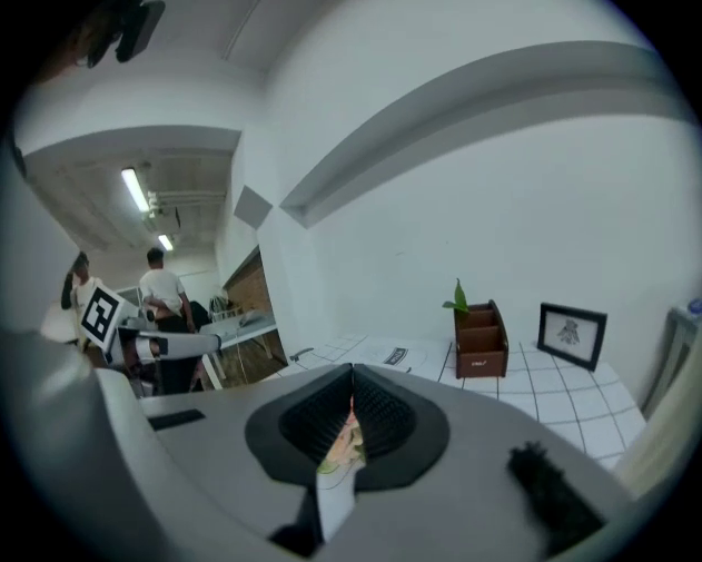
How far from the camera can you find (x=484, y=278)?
424mm

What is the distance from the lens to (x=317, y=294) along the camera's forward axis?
3.268ft

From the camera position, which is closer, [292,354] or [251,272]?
[292,354]

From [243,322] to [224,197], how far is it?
249.3 cm

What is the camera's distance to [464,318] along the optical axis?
346mm

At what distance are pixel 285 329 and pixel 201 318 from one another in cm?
224.0

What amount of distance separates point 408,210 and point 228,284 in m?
4.79

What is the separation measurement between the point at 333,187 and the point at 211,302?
4079 millimetres

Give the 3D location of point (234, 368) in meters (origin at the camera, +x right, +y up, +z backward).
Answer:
(-1.704, -1.277, -2.010)

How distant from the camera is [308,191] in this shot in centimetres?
81.2

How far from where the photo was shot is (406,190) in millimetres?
536

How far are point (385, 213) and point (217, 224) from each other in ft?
14.84

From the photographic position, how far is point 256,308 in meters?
2.32

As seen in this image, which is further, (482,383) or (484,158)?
(484,158)

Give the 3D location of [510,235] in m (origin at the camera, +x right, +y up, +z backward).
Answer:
(0.442, 0.128, -0.352)

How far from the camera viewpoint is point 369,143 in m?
0.52

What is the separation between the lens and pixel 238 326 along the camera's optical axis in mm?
1258

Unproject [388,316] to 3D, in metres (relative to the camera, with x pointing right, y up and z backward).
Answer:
(0.161, -0.152, -0.697)

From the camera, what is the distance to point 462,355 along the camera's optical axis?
276 millimetres

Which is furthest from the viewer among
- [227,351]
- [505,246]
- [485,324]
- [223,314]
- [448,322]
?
[223,314]

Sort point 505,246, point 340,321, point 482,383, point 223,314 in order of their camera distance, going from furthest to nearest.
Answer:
point 223,314 > point 340,321 > point 505,246 > point 482,383

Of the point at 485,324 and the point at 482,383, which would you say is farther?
the point at 485,324

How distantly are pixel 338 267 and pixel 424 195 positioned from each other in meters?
0.52
